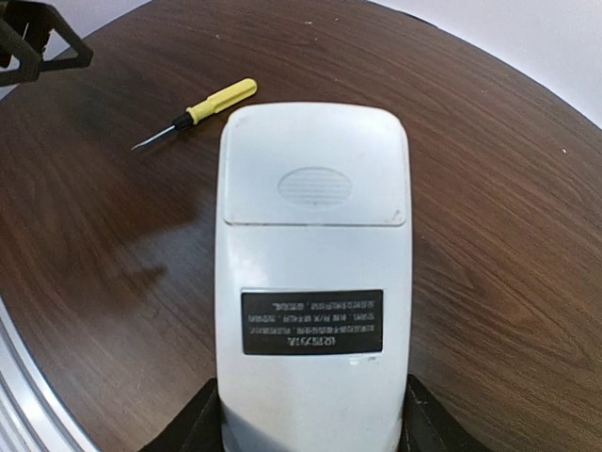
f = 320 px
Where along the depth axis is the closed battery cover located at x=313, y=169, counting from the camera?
8.0 centimeters
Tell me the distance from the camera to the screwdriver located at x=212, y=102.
29.6 centimeters
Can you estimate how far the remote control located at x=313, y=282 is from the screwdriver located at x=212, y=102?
27.5 centimeters
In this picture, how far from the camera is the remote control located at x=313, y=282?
7.8 centimeters
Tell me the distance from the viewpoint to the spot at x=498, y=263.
24.0 centimeters
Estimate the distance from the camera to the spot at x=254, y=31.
40.4 centimeters
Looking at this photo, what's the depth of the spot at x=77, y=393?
17.1 centimeters
